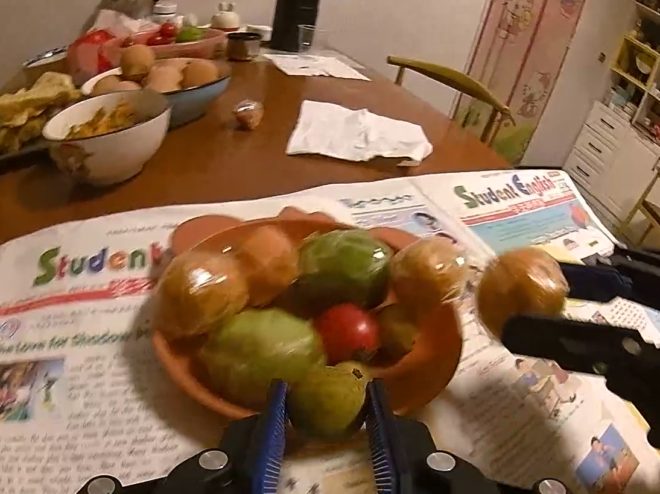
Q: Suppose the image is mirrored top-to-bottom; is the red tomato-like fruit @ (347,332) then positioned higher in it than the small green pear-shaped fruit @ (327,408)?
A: no
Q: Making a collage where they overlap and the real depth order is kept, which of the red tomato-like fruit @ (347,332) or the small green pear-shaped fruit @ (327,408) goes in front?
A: the small green pear-shaped fruit
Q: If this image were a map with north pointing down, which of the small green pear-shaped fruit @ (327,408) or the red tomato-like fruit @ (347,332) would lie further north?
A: the small green pear-shaped fruit
